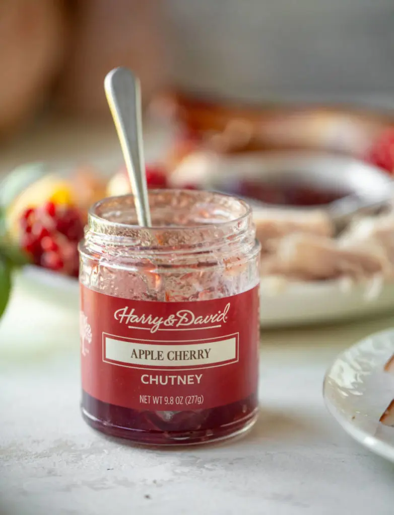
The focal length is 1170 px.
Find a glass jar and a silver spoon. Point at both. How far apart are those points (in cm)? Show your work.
Glass jar: pixel (170, 318), depth ≈ 43.8 cm
Silver spoon: pixel (130, 134), depth ≈ 46.4 cm
Difference across the image ≈ 7.3 cm
Depth difference = 46.4 - 43.8 = 2.6 cm
Distance = √(difference across the image² + depth difference²) = √(7.3² + 2.6²) = 7.7 cm
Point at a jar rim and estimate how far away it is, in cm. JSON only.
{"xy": [175, 192], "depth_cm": 48.7}
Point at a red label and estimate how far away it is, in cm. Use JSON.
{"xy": [169, 350], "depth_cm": 44.0}
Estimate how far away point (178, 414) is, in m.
0.448
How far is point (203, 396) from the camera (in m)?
0.447
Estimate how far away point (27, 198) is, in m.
0.676
